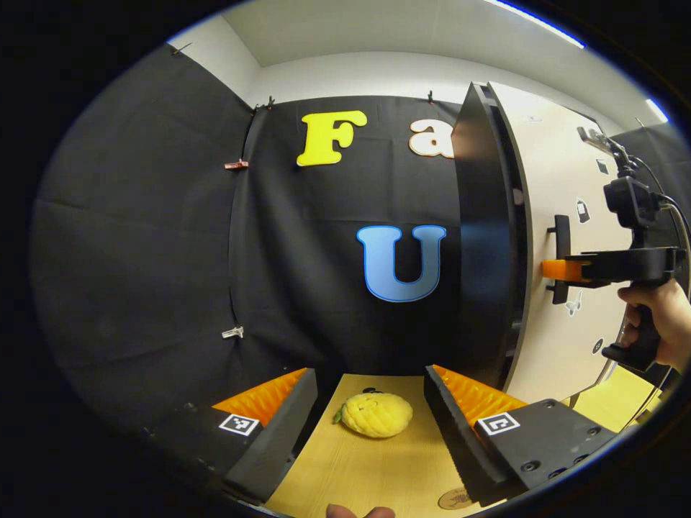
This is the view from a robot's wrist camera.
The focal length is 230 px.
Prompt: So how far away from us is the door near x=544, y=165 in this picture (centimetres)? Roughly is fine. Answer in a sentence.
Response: The door near x=544, y=165 is at a depth of 25 centimetres.

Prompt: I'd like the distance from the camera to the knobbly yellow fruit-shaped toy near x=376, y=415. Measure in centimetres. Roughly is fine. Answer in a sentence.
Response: From the lens, the knobbly yellow fruit-shaped toy near x=376, y=415 is about 45 centimetres away.

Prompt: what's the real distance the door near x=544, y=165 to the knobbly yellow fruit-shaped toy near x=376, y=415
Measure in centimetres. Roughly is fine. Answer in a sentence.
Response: The real-world distance between the door near x=544, y=165 and the knobbly yellow fruit-shaped toy near x=376, y=415 is approximately 71 centimetres.

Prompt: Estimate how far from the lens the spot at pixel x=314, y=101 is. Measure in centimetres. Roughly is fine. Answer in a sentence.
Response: From the lens, the spot at pixel x=314, y=101 is about 82 centimetres away.

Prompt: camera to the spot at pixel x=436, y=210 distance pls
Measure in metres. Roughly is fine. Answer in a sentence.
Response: Seen from the camera, the spot at pixel x=436, y=210 lies at a depth of 0.77 metres.

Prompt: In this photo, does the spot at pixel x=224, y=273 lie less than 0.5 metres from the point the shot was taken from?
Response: no

